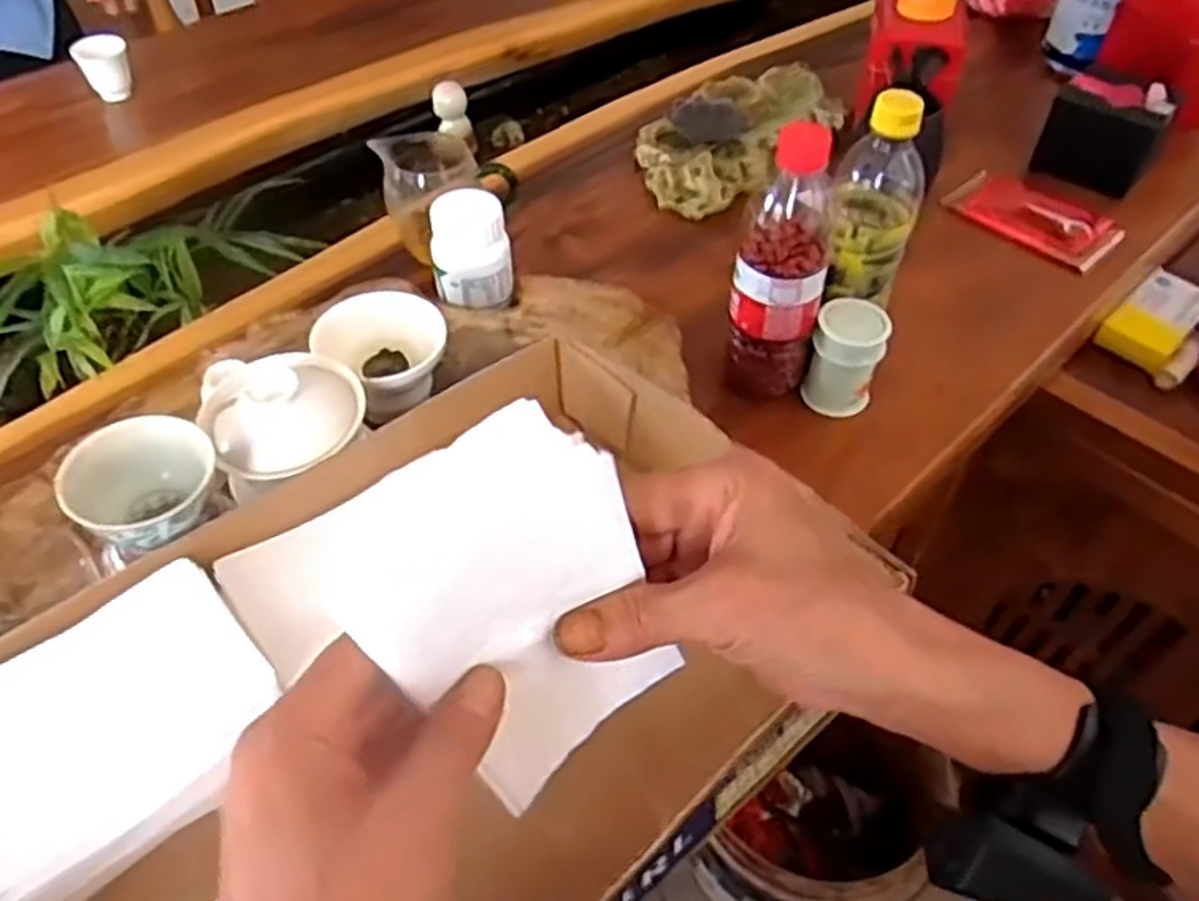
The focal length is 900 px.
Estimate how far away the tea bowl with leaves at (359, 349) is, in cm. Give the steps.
Endpoints: (343, 300), (427, 398)
Actual span: about 8.6 cm
Span in the image = sqrt((427 - 343)^2 + (398 - 300)^2) = 129 px
Distance = focal length * actual span / span in the image = 900 * 8.6 / 129 = 60.0 cm
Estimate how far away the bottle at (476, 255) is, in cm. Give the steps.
Endpoints: (465, 187), (477, 309)
Actual span: about 9.4 cm
Span in the image = sqrt((477 - 465)^2 + (309 - 187)^2) = 123 px
Distance = focal length * actual span / span in the image = 900 * 9.4 / 123 = 68.8 cm
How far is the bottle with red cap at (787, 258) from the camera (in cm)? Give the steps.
Endpoints: (801, 120), (762, 397)
Actual span: about 19.5 cm
Span in the image = sqrt((801 - 762)^2 + (397 - 120)^2) = 280 px
Distance = focal length * actual span / span in the image = 900 * 19.5 / 280 = 62.7 cm
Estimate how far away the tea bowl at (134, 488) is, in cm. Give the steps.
Endpoints: (53, 486), (214, 486)
Actual span: about 8.5 cm
Span in the image = 214 - 53 = 161 px
Distance = focal length * actual span / span in the image = 900 * 8.5 / 161 = 47.5 cm
